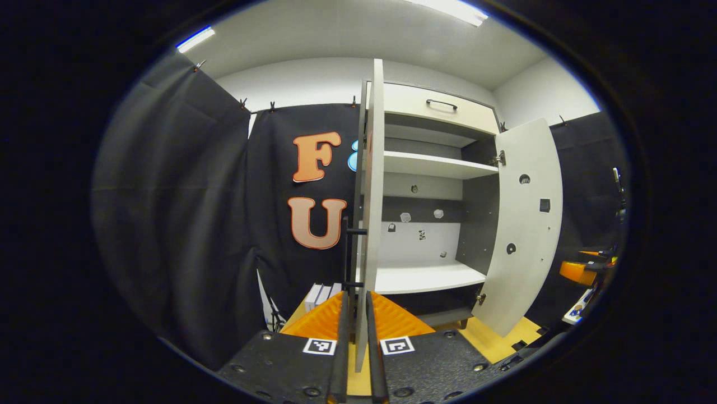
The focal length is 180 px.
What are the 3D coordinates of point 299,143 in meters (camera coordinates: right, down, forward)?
(-0.118, -0.143, 0.335)

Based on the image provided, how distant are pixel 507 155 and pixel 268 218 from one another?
17.00 inches

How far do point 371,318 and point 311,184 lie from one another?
30.0 cm

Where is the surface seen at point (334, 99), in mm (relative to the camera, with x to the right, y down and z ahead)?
(-54, -283, 353)

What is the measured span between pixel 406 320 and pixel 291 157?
357 millimetres

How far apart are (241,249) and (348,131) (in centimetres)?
35.7

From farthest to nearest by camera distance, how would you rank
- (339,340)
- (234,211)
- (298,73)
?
(298,73) → (234,211) → (339,340)

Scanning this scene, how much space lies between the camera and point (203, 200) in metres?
0.231

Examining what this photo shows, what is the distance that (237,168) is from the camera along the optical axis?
30.6 cm

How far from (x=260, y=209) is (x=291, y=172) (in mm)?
112

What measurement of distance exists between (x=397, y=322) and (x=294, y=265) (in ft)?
1.064

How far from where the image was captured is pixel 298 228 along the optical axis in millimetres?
347

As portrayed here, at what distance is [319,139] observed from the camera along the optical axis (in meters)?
0.335

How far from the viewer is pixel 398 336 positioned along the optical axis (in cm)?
6.8

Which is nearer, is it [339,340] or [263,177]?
[339,340]

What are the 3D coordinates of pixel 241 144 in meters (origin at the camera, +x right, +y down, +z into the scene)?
(-0.250, -0.149, 0.308)

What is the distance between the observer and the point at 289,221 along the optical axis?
13.67 inches

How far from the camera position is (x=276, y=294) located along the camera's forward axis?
0.356 m

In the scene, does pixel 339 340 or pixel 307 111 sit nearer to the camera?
pixel 339 340

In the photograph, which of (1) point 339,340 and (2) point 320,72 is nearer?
(1) point 339,340

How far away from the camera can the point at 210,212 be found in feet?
0.803

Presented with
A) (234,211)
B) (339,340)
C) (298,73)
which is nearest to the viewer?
(339,340)

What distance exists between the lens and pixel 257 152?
0.331 m
